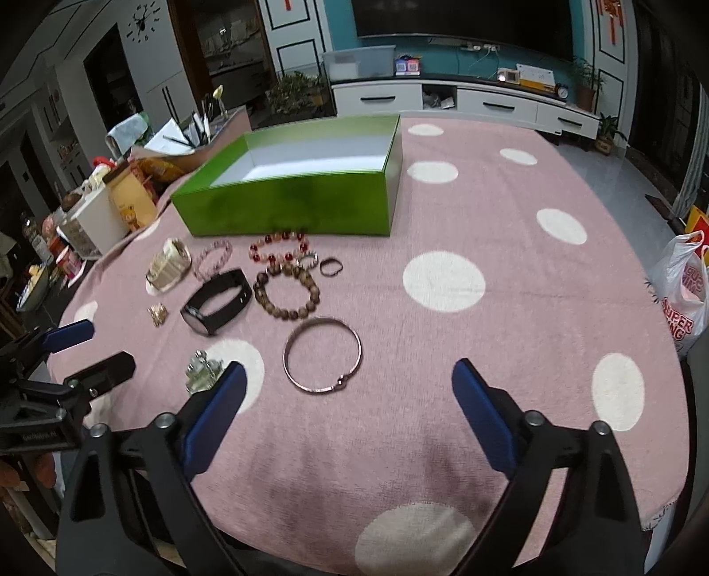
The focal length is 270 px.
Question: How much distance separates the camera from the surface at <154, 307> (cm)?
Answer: 24.0

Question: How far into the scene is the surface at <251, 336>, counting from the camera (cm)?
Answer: 21.7

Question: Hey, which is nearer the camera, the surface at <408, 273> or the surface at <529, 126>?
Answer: surface at <408, 273>

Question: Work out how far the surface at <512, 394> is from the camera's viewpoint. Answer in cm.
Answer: 15.2

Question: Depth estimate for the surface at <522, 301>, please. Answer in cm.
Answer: 19.7

